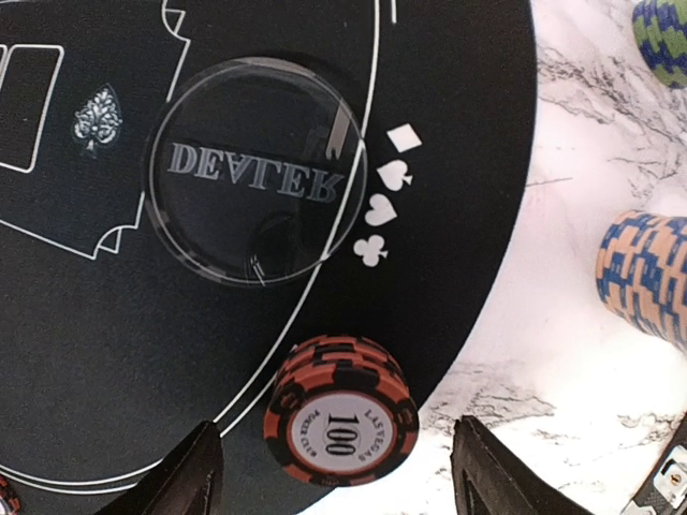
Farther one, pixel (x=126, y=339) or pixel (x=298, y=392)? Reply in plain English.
It would be pixel (x=126, y=339).

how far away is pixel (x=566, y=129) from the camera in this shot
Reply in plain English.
Depth: 99 mm.

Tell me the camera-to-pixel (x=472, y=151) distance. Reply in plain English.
98 mm or so.

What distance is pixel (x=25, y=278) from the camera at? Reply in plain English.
I'd say 103 mm.

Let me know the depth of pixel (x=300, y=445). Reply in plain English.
Around 86 mm.

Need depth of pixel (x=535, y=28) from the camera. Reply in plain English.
93 mm or so.

